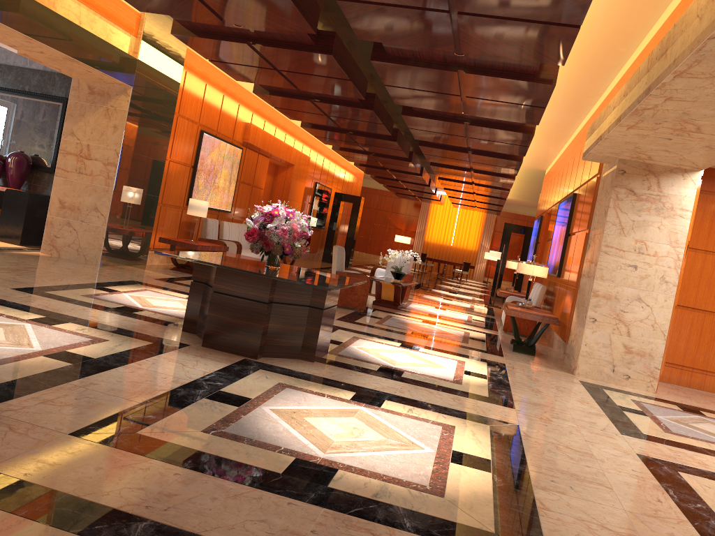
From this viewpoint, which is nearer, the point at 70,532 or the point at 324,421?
the point at 70,532

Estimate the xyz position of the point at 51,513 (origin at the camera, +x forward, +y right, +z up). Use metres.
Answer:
(2.28, -1.13, -0.99)

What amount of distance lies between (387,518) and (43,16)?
7.12 metres

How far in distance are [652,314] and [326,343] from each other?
164 inches

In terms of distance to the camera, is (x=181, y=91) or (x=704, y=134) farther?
(x=181, y=91)

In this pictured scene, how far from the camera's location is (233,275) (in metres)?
5.34

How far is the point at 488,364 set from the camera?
7.25 metres

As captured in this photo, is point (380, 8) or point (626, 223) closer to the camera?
point (380, 8)

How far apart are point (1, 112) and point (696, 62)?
36.0 feet

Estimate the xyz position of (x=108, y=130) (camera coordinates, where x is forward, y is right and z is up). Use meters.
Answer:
(9.33, -3.76, 1.70)

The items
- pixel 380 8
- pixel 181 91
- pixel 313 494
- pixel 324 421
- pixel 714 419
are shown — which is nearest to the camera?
pixel 313 494

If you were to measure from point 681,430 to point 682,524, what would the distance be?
263 centimetres

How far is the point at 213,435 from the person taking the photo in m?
3.36

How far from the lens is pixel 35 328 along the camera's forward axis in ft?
16.1

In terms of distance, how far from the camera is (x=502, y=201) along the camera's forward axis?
21.7 meters

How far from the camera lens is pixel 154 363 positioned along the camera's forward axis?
179 inches

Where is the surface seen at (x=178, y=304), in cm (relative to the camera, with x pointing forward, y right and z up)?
(728, -211, -72)

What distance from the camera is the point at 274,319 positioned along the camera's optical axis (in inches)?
214

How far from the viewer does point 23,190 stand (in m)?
10.6

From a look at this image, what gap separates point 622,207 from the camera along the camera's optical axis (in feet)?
24.9

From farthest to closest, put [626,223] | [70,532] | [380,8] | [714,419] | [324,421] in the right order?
[626,223]
[714,419]
[380,8]
[324,421]
[70,532]

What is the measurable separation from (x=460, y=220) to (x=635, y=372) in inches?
981

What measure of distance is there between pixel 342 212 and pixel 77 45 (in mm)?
16541
